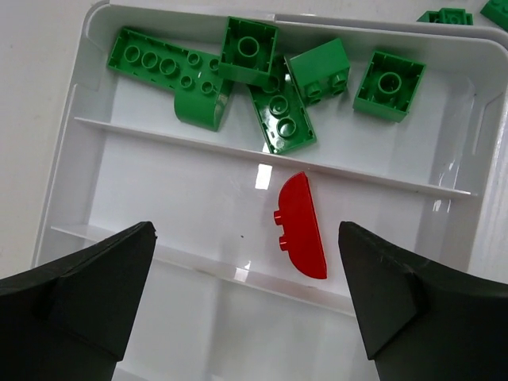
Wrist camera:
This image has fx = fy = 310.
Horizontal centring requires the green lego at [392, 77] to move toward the left.
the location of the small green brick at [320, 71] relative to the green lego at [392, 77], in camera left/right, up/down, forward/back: 0.044 metres left, 0.003 metres up and 0.002 metres back
